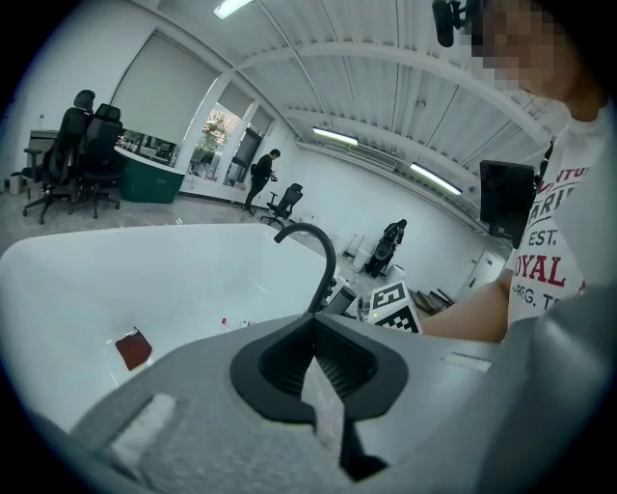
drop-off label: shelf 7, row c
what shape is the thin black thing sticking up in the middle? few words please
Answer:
curved like a hook
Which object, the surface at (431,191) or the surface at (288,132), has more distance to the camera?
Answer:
surface at (288,132)
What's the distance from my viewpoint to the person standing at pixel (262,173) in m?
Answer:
3.11
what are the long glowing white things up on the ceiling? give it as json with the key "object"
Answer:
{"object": "ceiling lights"}
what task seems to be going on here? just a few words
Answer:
maybe picking something from a white basin
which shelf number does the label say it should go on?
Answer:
it should go on shelf 7.
